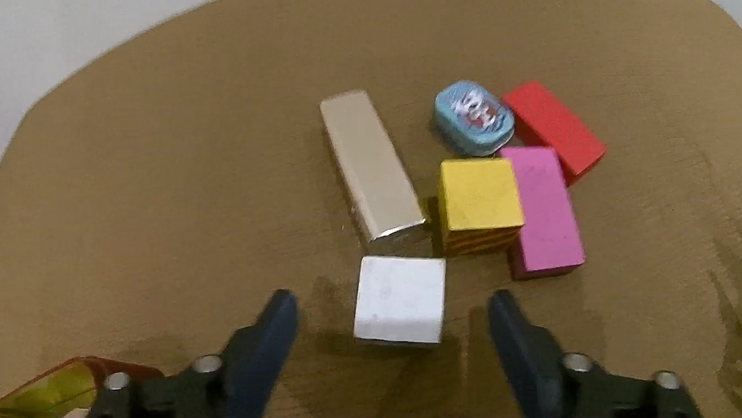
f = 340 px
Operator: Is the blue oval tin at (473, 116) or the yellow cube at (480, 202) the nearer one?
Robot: the yellow cube
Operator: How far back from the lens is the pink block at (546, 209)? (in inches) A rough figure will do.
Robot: around 5 inches
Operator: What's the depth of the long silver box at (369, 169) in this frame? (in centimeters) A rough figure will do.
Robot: around 15 centimeters
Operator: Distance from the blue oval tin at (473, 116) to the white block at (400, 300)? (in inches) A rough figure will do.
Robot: around 4 inches
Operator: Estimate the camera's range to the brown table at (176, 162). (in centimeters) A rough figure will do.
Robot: around 18 centimeters
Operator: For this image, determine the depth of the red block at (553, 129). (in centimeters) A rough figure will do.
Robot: around 16 centimeters
